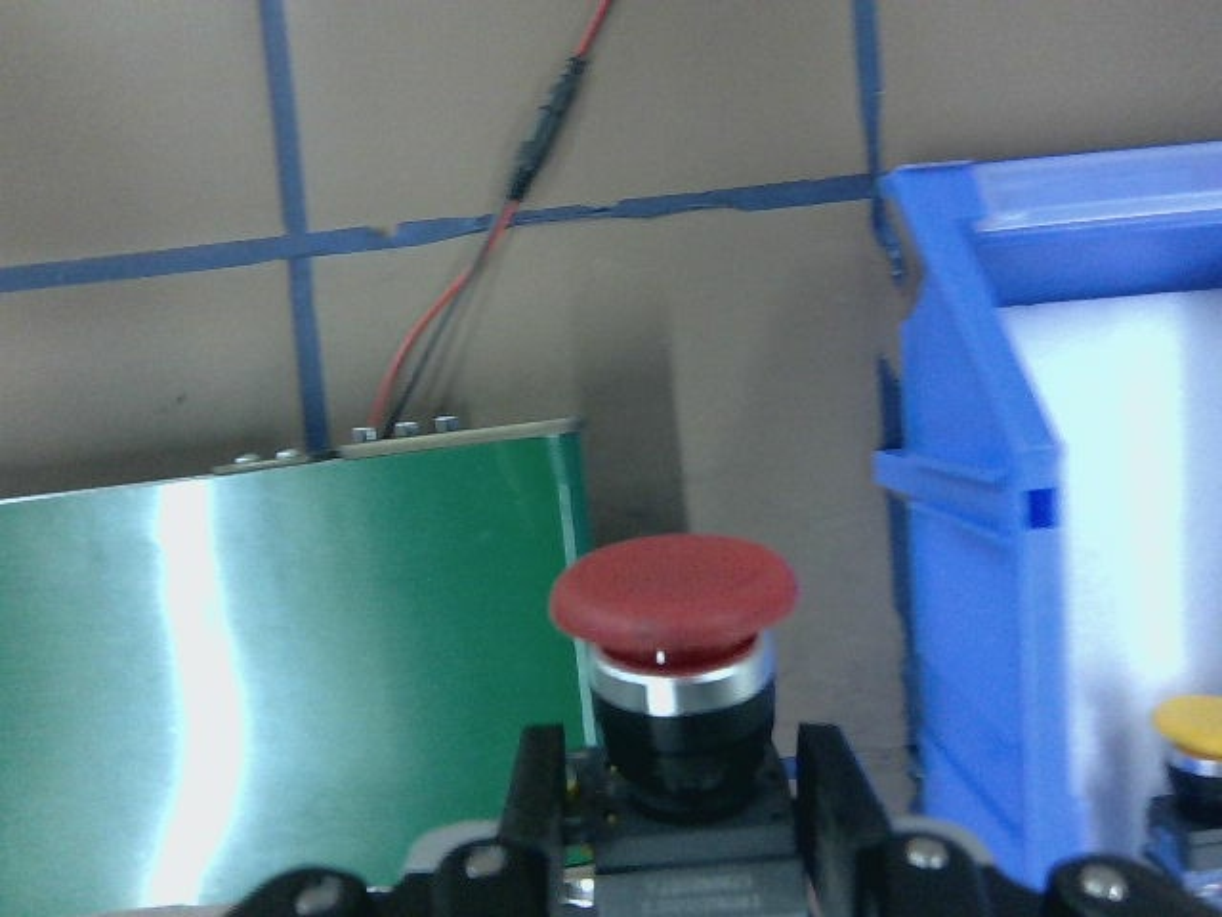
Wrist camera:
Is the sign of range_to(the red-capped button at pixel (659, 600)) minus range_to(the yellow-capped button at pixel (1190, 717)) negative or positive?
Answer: negative
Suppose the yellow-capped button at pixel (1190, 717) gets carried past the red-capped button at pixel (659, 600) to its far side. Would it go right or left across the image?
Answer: left
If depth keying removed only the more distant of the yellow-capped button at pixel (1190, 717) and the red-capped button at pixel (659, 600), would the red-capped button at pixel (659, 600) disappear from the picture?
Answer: no
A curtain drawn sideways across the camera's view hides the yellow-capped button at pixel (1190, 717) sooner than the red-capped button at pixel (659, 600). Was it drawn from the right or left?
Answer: right
